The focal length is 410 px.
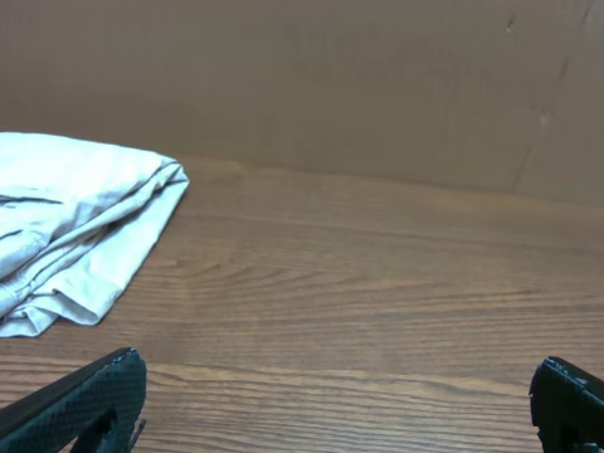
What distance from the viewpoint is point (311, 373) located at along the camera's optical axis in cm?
29.6

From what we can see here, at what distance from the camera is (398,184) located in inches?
23.80

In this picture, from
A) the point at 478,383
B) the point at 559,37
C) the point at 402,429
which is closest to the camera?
the point at 402,429

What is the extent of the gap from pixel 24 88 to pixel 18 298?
0.383 metres

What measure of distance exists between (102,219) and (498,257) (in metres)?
0.415

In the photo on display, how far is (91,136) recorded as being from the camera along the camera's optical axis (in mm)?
602

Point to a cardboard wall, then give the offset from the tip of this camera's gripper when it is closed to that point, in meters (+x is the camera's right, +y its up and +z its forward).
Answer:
[354,87], offset (0.063, 0.222, 0.453)

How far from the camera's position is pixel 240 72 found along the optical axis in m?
0.544

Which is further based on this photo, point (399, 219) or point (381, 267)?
point (399, 219)

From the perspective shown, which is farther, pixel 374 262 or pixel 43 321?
pixel 374 262

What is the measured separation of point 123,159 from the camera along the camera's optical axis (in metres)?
0.453

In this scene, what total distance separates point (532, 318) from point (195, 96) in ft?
1.600

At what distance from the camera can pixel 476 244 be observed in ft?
1.568

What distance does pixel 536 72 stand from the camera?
0.527 metres

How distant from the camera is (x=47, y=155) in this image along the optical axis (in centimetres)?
45.3

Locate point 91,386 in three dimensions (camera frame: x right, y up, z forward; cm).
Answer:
(-3.9, -3.0, 8.0)

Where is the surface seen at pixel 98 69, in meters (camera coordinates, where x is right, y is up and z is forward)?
(-0.258, 0.201, 0.550)

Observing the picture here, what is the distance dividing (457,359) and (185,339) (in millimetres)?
213
